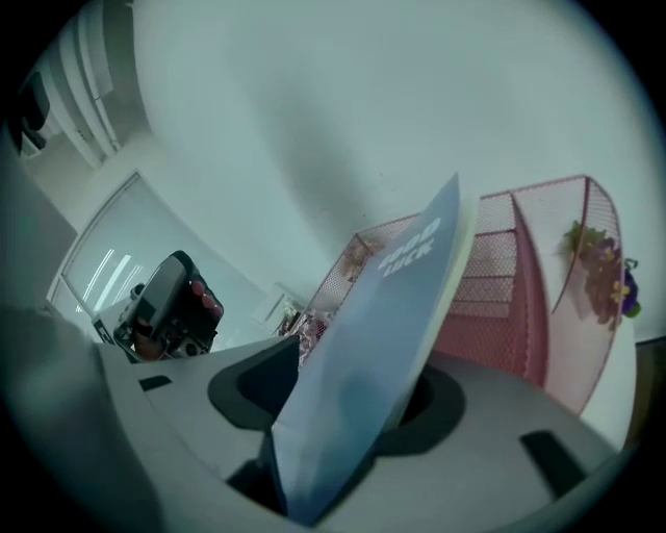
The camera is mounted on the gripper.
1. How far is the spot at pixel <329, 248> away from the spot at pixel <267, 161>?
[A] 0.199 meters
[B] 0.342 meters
[B]
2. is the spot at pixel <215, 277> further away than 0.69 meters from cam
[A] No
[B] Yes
[B]
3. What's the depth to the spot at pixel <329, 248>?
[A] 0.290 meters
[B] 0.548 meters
[B]
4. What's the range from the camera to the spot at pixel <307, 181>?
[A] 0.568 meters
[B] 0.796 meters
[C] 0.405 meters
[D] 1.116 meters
[C]
